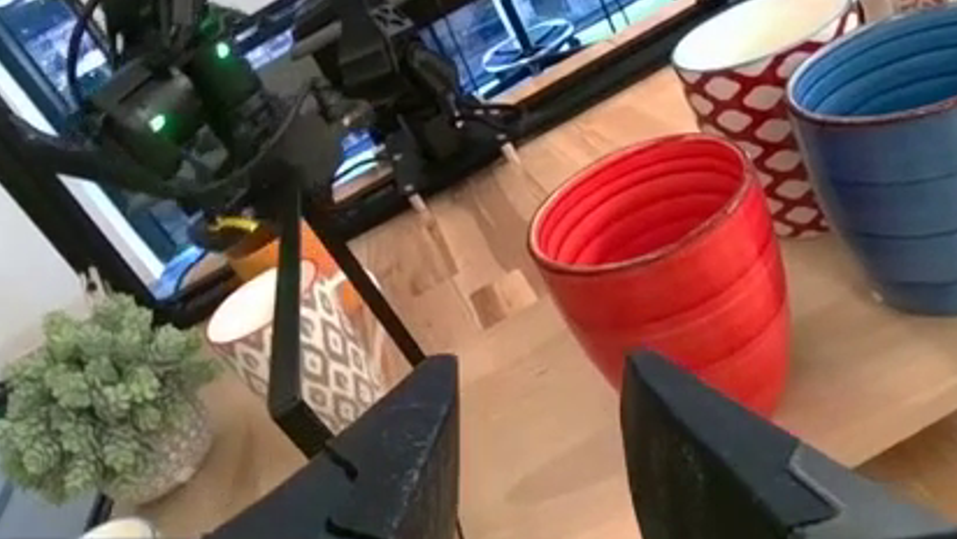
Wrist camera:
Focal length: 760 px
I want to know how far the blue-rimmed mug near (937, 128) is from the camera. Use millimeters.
245 mm
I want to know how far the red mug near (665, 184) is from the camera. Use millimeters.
316 mm
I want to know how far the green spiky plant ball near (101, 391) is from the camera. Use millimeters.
479 mm
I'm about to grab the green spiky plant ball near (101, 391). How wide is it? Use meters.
0.107 m
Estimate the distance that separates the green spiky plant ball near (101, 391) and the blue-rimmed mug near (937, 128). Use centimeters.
47.0 cm
